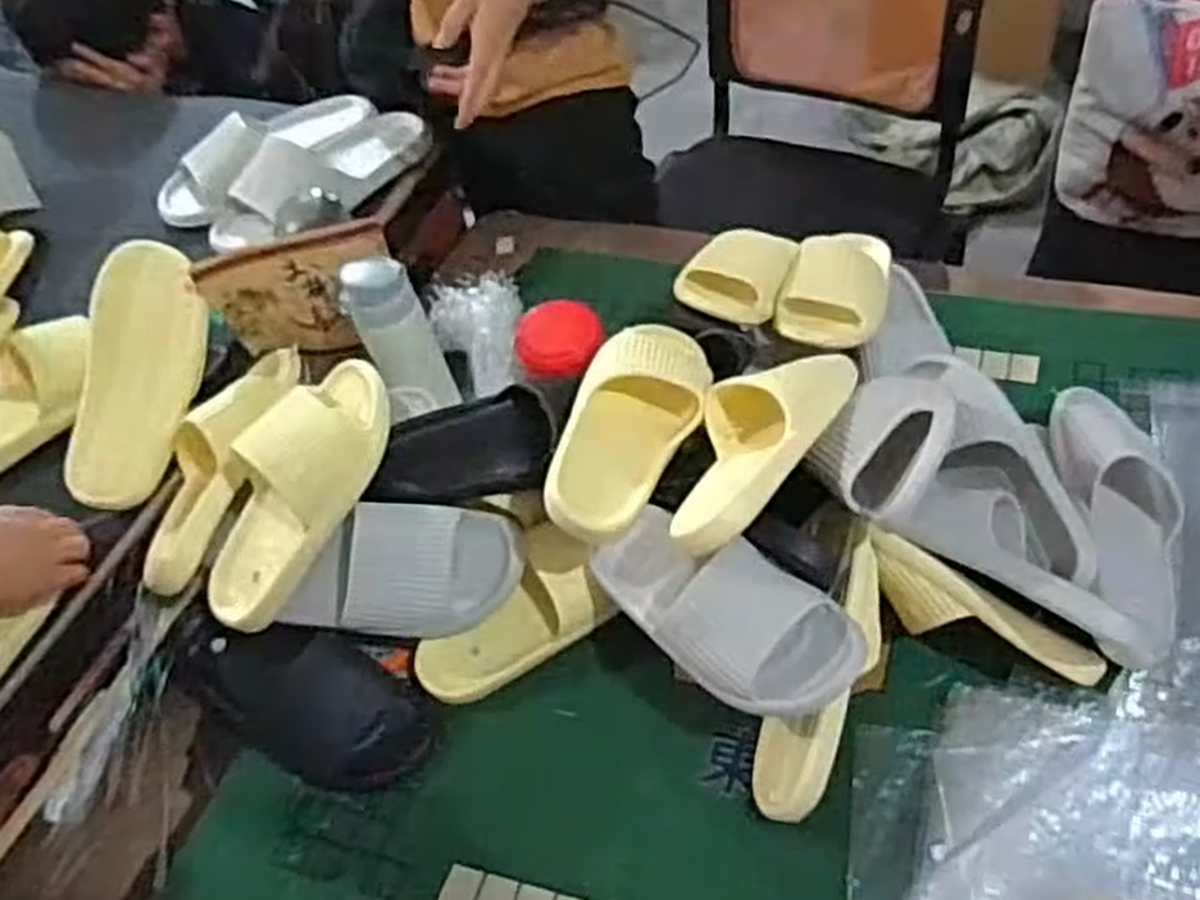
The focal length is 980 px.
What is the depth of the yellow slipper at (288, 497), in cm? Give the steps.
Opposite edges: (374, 368), (206, 607)
True size parallel to the image plane ≈ 25.5 cm
Size in pixels = √((374 − 206)² + (607 − 368)²) = 292 px
Depth = focal length × true size ÷ size in pixels = 980 × 25.5 ÷ 292 = 85.6 cm
